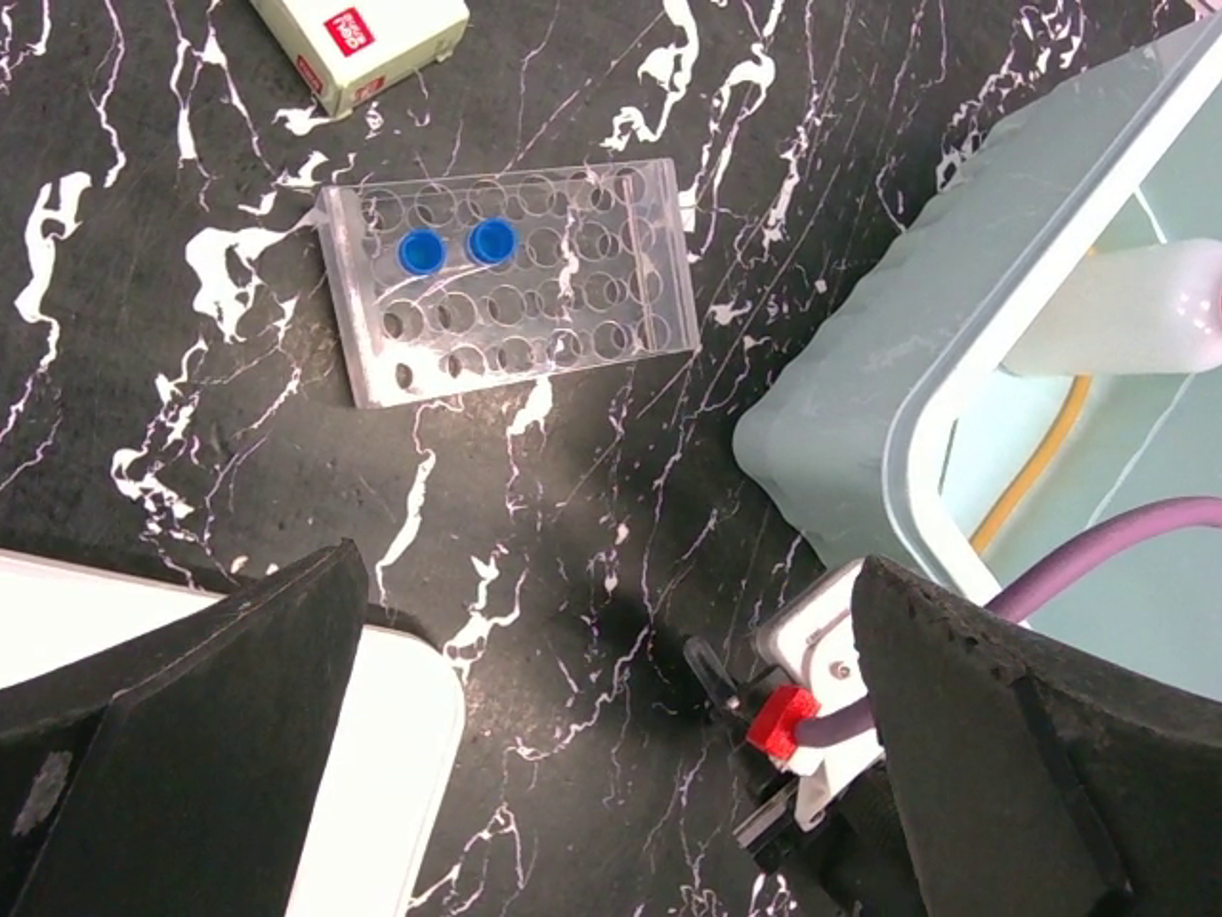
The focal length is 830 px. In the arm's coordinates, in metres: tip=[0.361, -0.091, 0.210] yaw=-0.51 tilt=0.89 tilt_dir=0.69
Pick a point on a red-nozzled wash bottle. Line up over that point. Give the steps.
Red-nozzled wash bottle: pixel (1161, 306)
Going straight down, the gripper lands at: (403, 481)
Error right in the picture ≈ 0.305 m
Error up in the picture ≈ 0.074 m
Picture right, in the arm's axes = (cos(yaw), sin(yaw)) = (cos(-0.51), sin(-0.51)) = (0.873, -0.488)
Picture up, in the arm's axes = (-sin(yaw), cos(yaw)) = (0.488, 0.873)
Move = error right * picture right + error up * picture up = 0.305 * (0.873, -0.488) + 0.074 * (0.488, 0.873) = (0.302, -0.084) m
Target = tip + move = (0.361, -0.091) + (0.302, -0.084) = (0.663, -0.175) m
Distance to move = sqrt(0.302^2 + (-0.084)^2) = 0.313 m
Lined up to begin with (within 0.02 m)? 0.313 >= 0.02, so no
